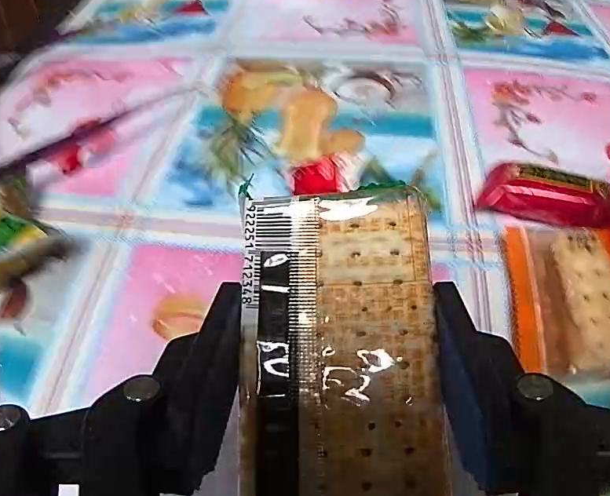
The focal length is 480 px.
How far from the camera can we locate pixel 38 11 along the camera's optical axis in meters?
1.080

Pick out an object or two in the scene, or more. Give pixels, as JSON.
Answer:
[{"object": "clear-wrapped pack", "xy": [348, 378]}]

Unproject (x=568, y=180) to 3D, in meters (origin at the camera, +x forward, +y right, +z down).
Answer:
(0.179, 0.110, -0.025)

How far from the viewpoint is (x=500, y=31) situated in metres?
0.299

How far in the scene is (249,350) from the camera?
0.350 ft

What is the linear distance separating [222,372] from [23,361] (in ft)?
0.356

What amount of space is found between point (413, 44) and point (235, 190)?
16.4cm

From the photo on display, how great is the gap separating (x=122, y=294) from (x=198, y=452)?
0.367ft

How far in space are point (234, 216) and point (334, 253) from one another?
93 mm

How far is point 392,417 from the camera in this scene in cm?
9.8

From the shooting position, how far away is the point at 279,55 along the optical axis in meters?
0.280

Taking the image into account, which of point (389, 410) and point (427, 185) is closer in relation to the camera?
point (389, 410)

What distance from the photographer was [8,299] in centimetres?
17.3

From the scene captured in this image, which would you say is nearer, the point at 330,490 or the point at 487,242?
the point at 330,490

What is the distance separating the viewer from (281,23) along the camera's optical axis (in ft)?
1.015

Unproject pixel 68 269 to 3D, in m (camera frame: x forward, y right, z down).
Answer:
(0.183, -0.097, 0.012)

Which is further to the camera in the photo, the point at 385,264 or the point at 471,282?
the point at 471,282

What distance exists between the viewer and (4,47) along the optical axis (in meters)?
1.066
